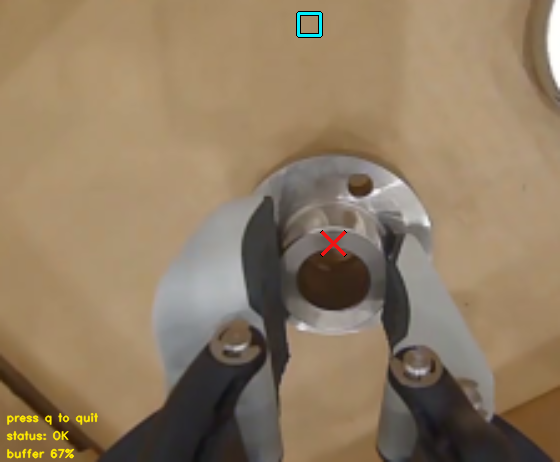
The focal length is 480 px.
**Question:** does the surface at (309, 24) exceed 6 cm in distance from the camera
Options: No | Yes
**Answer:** Yes

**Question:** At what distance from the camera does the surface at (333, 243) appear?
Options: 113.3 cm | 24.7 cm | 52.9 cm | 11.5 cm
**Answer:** 11.5 cm

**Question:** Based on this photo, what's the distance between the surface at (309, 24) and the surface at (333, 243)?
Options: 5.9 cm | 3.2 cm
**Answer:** 5.9 cm

